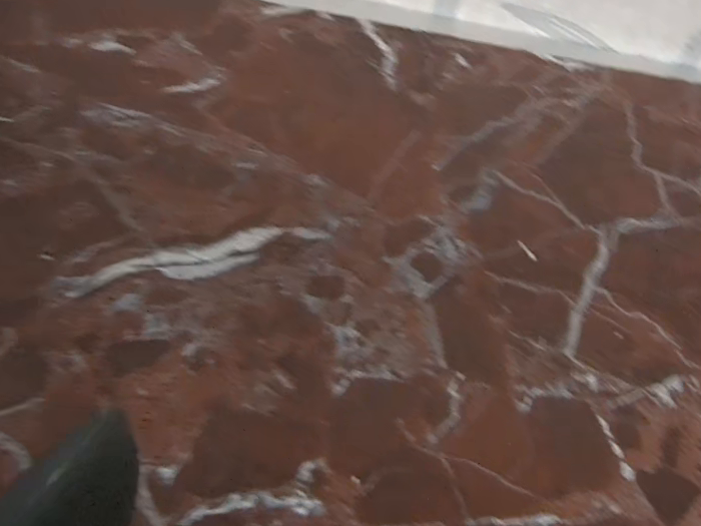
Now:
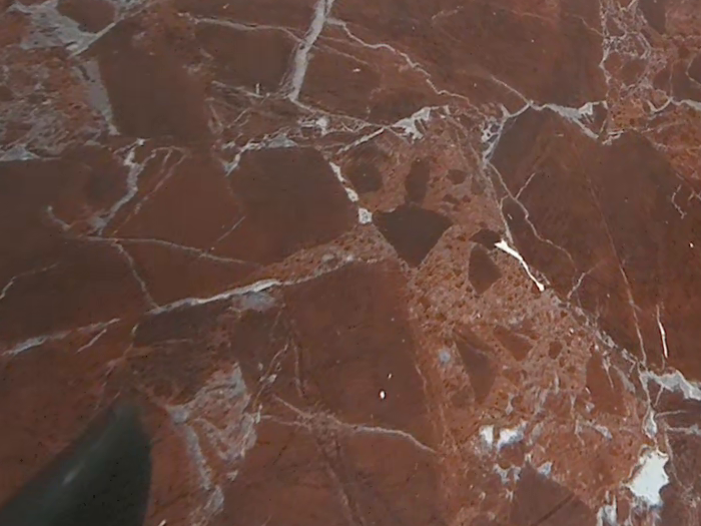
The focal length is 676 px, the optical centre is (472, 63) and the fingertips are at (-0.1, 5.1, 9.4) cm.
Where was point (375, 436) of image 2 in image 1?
out of view
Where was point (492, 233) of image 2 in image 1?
out of view
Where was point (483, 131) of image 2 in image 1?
out of view
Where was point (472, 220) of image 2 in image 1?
out of view
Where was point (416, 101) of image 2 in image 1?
[668, 370]
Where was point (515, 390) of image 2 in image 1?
out of view
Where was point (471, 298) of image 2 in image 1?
out of view
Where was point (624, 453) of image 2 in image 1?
out of view
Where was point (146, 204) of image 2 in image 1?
[464, 429]
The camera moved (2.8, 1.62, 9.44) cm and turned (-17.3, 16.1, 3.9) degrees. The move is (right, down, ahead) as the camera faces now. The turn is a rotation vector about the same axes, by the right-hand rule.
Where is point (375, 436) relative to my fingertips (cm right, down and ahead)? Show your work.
Same point in image 1: out of view, so can't triangulate
Depth by eye ≈ 23.6 cm
Right of the camera ≈ -3.4 cm
Down from the camera ≈ 12.2 cm
Offset = (right, down, depth) − fingertips = (-3.4, 12.2, 23.6) − (-0.1, 5.1, 9.4) = (-3.3, 7.1, 14.2) cm
Would closing now pinch that exact spot? no
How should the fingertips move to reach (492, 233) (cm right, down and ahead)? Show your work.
Same point in image 1: out of view, so can't triangulate
Depth by eye ≈ 29.0 cm
Right of the camera ≈ 0.9 cm
Down from the camera ≈ 6.9 cm
Offset = (right, down, depth) − fingertips = (0.9, 6.9, 29.0) − (-0.1, 5.1, 9.4) = (1.0, 1.8, 19.6) cm
Would closing now pinch that exact spot? no
